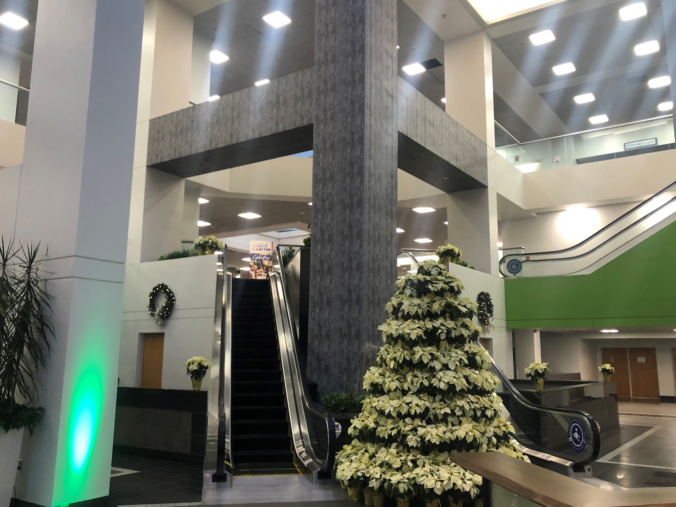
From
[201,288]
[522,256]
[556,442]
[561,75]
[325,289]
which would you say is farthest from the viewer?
[561,75]

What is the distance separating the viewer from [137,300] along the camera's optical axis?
37.4ft

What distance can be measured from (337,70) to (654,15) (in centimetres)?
848

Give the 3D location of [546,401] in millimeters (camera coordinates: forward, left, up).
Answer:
(9279, -3334, -2373)

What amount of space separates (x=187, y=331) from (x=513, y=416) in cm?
582

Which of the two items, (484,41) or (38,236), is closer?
(38,236)

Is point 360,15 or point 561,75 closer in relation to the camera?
point 360,15

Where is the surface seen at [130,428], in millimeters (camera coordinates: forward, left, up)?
(8721, 3125, -2636)

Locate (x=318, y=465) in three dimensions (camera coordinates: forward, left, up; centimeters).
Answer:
(613, 21, -224)

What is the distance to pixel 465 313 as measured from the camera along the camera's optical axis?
574 cm

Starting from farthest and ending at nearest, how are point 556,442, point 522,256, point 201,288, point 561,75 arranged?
point 561,75 → point 522,256 → point 201,288 → point 556,442

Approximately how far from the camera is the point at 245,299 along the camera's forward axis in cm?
1077

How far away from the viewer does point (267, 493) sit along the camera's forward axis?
5653 millimetres

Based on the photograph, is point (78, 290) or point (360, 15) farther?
point (360, 15)

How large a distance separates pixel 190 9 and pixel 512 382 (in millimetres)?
10899

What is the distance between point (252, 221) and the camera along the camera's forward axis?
1919cm

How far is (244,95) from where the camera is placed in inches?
425

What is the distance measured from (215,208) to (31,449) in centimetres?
1277

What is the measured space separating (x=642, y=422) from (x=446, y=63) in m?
9.73

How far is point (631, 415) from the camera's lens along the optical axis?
15.1 metres

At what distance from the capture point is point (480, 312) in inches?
474

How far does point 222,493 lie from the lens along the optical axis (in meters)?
5.61

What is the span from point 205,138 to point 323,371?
5.32 metres
